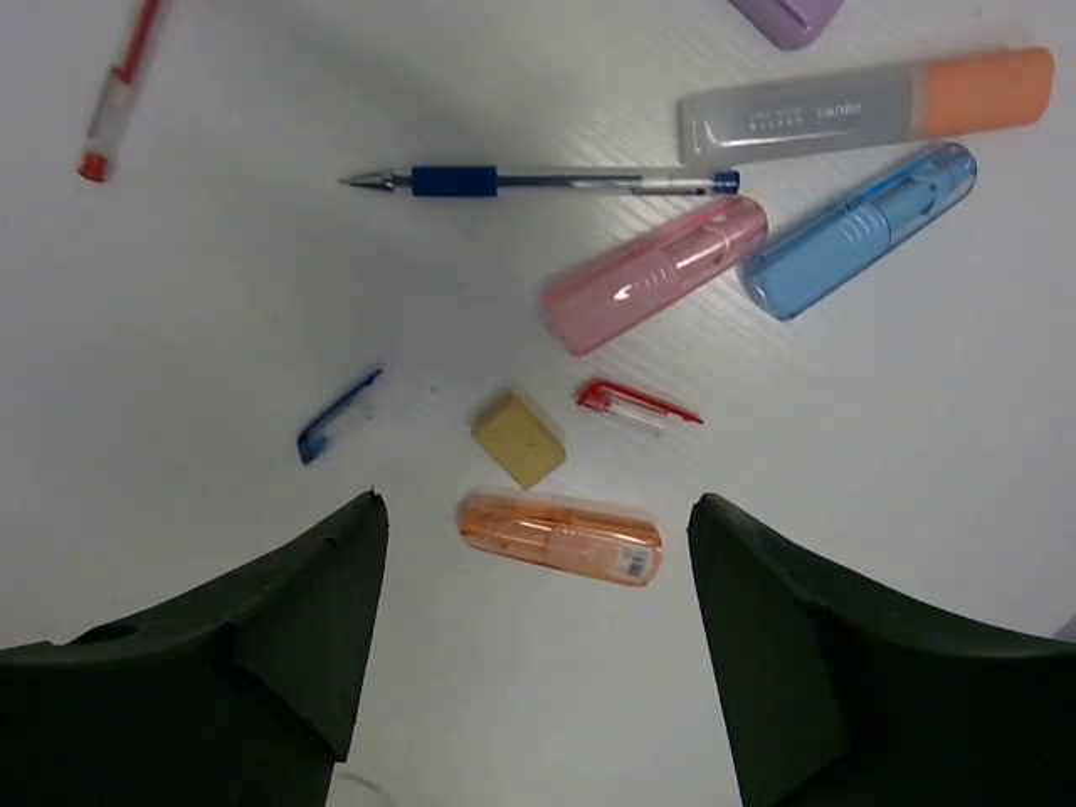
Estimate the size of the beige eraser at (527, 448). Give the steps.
Physical size ≈ 3.6 cm
Opposite edges: (488, 409), (551, 472)
Apparent size = sqrt((551 - 488)^2 + (472 - 409)^2) = 89 px
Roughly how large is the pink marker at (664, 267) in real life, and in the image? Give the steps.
Physical size ≈ 8.6 cm
Opposite edges: (552, 329), (764, 212)
Apparent size = sqrt((764 - 552)^2 + (329 - 212)^2) = 242 px
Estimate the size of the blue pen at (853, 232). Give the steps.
Physical size ≈ 8.7 cm
Opposite edges: (755, 299), (971, 154)
Apparent size = sqrt((971 - 755)^2 + (299 - 154)^2) = 260 px
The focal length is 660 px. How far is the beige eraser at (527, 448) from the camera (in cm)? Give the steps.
Distance from the camera = focal length * physical size / apparent size = 660 * 3.6 / 89 = 26.7 cm
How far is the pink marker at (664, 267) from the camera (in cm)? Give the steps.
Distance from the camera = focal length * physical size / apparent size = 660 * 8.6 / 242 = 23.5 cm
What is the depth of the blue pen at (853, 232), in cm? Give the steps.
Distance from the camera = focal length * physical size / apparent size = 660 * 8.7 / 260 = 22.1 cm
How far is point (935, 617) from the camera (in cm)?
8.0
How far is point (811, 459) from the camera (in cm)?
27.7
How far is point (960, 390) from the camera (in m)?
0.27
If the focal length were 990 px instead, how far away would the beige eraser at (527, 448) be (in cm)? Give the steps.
Distance from the camera = focal length * physical size / apparent size = 990 * 3.6 / 89 = 40.0 cm
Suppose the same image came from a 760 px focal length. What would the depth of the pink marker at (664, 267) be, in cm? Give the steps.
Distance from the camera = focal length * physical size / apparent size = 760 * 8.6 / 242 = 27.0 cm
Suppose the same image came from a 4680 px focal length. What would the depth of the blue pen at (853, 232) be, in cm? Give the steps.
Distance from the camera = focal length * physical size / apparent size = 4680 * 8.7 / 260 = 156.6 cm
